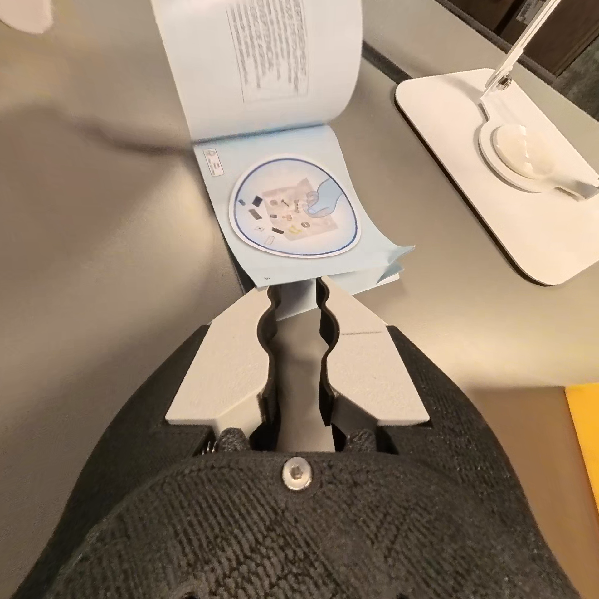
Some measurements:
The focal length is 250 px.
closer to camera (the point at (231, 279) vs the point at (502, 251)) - the point at (231, 279)
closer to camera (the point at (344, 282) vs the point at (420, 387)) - the point at (420, 387)
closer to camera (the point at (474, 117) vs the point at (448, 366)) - the point at (448, 366)
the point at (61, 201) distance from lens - 5.9 in
